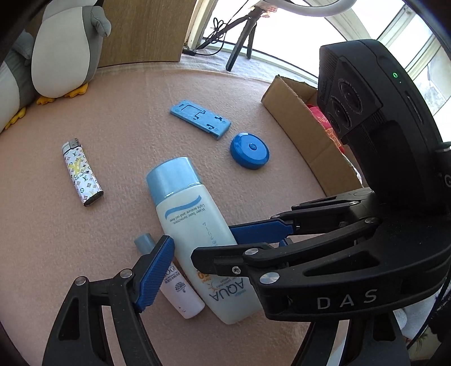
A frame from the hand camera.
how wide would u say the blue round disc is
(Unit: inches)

1.9 in.

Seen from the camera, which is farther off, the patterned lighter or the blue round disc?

The blue round disc.

